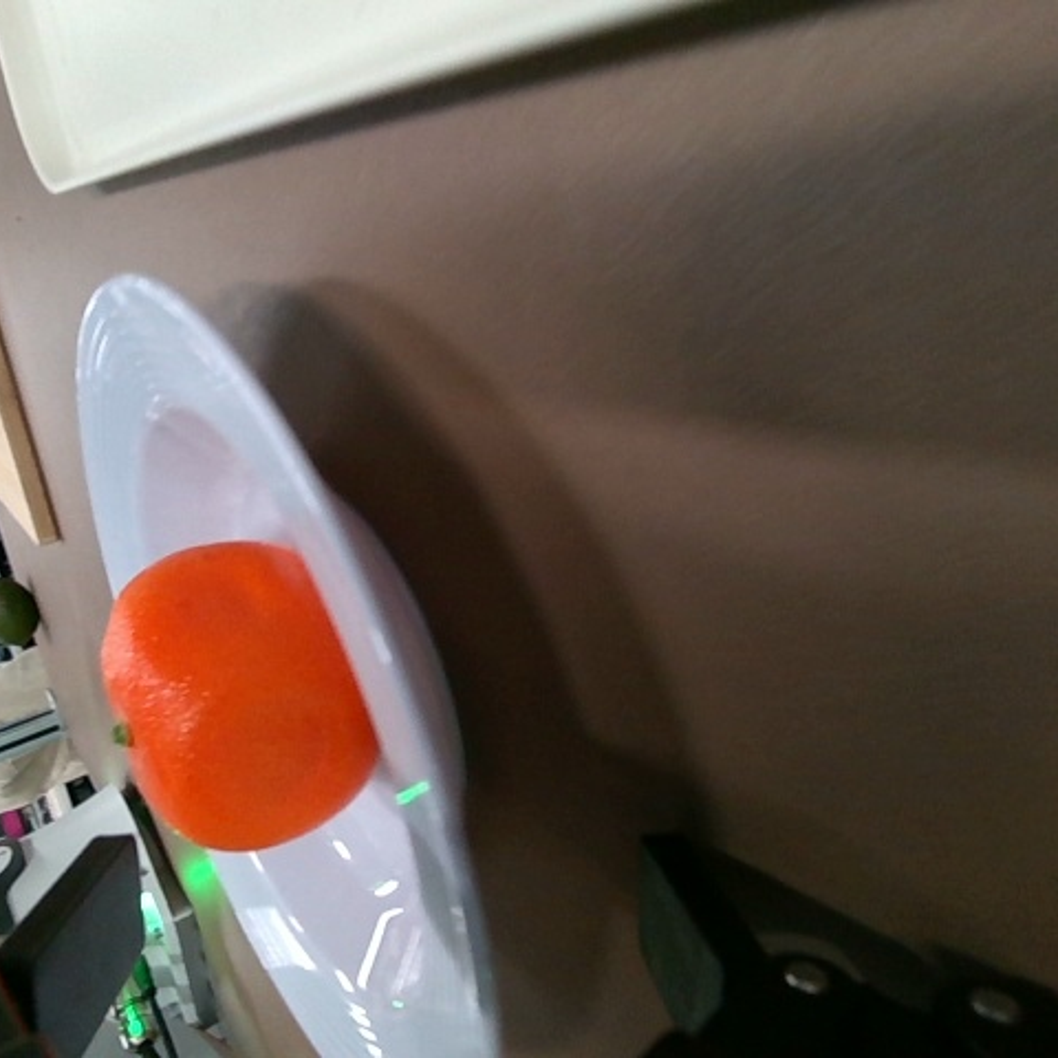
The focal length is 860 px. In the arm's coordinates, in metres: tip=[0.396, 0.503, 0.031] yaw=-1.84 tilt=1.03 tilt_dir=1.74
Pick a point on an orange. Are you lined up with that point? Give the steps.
Orange: pixel (239, 697)
Going straight down, the gripper lands at: (509, 783)
Error right in the picture ≈ -0.040 m
Error up in the picture ≈ 0.014 m
Picture right, in the arm's axes = (cos(yaw), sin(yaw)) = (cos(-1.84), sin(-1.84)) = (-0.266, -0.964)
Picture up, in the arm's axes = (-sin(yaw), cos(yaw)) = (0.964, -0.266)
Move = error right × picture right + error up × picture up = -0.040 × (-0.266, -0.964) + 0.014 × (0.964, -0.266) = (0.024, 0.035) m
New position = tip + move = (0.396, 0.503) + (0.024, 0.035) = (0.420, 0.538) m
Distance to move = √(0.024² + 0.035²) = 0.042 m
Lined up (within 0.02 m)? 0.042 ≥ 0.02, so no
